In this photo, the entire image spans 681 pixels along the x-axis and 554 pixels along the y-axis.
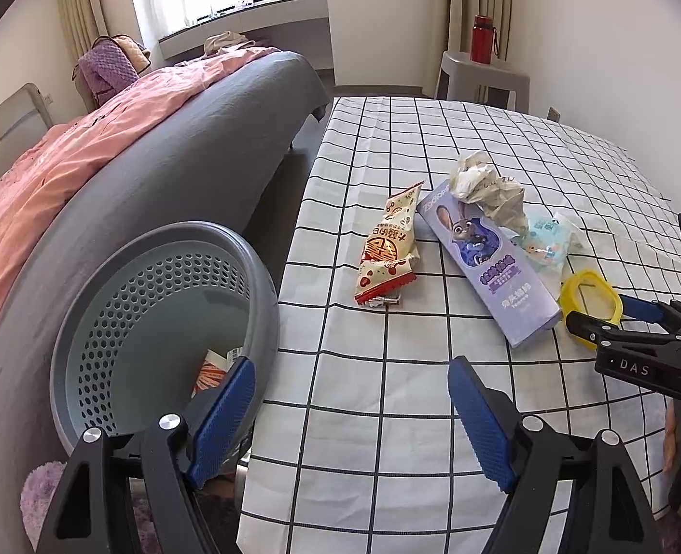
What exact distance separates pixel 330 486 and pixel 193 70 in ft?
3.409

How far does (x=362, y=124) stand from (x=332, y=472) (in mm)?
438

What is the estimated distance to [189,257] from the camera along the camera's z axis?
0.308 meters

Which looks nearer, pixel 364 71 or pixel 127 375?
pixel 127 375

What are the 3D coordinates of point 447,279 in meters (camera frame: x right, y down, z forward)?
(0.089, 0.002, 0.237)

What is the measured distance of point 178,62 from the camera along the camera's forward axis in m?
1.706

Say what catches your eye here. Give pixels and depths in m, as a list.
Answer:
- bin [157, 309]: 0.337 m

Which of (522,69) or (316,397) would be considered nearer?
(316,397)

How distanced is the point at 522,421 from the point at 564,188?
387 mm

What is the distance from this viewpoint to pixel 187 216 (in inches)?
18.44

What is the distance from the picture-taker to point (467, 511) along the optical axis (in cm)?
12.6

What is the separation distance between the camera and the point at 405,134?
15.77 inches

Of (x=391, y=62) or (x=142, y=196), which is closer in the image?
(x=142, y=196)

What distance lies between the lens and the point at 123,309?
0.980 feet

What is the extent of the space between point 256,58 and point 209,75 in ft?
0.886

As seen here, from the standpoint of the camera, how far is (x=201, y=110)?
521 millimetres

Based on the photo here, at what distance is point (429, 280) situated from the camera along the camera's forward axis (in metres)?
0.238

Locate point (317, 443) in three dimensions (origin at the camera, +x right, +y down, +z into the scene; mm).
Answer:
(-15, 102, 163)
